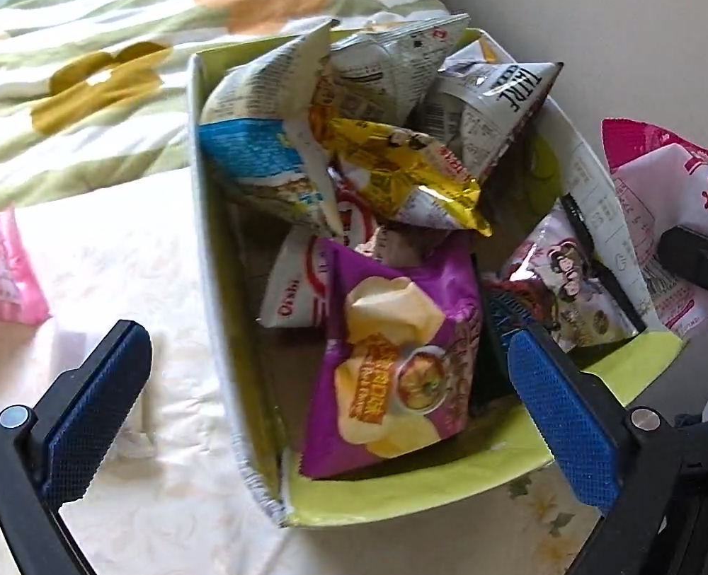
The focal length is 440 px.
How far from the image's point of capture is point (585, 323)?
0.264m

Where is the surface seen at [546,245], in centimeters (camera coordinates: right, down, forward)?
(13.0, -2.4, 27.5)

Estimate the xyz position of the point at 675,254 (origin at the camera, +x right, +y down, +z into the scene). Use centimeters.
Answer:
(15.7, -0.7, 17.0)

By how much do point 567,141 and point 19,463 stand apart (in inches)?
13.81

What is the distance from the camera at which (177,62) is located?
0.716m

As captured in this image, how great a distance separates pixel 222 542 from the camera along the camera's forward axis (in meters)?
0.255

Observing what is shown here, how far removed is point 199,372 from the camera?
30.9 cm

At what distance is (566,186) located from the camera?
0.300 metres

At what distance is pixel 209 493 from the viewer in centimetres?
27.0

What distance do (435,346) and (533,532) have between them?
0.205 meters

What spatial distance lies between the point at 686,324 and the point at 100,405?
24.3 cm

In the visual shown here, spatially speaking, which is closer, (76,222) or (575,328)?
(575,328)

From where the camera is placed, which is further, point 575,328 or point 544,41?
point 544,41

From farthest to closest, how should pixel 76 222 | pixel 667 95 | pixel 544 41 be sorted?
pixel 544 41
pixel 667 95
pixel 76 222

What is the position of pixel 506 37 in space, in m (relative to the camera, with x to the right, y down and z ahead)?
(0.405, -0.620, 0.934)

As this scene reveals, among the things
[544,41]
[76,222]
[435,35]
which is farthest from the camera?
[544,41]

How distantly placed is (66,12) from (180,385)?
1012 mm

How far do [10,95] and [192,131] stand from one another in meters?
0.764

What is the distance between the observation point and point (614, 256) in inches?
10.48

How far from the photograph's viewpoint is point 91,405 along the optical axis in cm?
8.2

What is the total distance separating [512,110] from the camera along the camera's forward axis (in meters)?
0.283

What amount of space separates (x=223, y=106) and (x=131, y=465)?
0.254 m

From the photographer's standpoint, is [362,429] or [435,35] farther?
[435,35]
